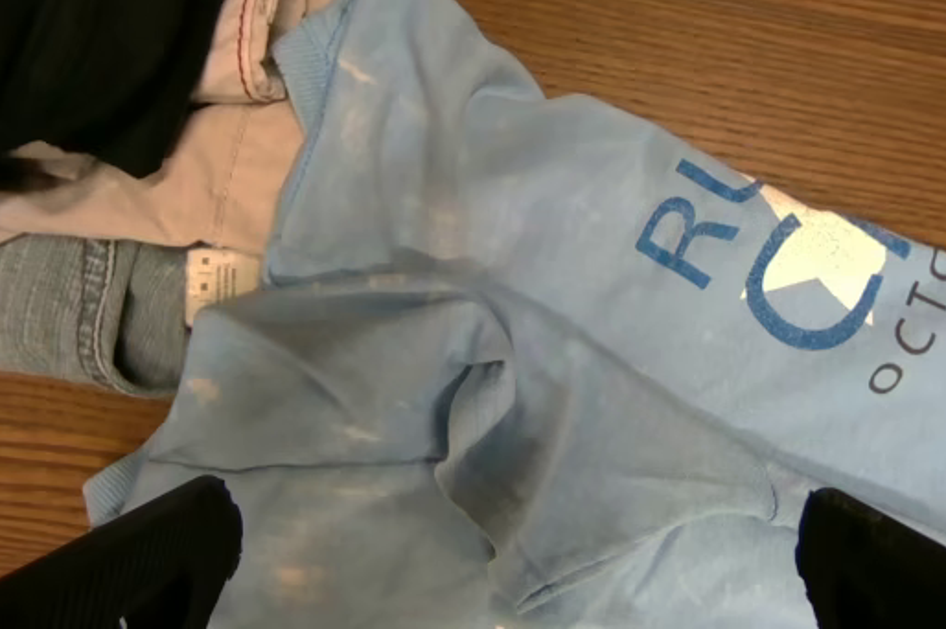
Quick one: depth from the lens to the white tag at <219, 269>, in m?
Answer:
0.196 metres.
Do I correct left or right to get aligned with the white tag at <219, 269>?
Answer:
Left.
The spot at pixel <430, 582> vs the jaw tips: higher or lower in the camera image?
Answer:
Lower.
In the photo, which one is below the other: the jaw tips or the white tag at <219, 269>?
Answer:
The jaw tips.
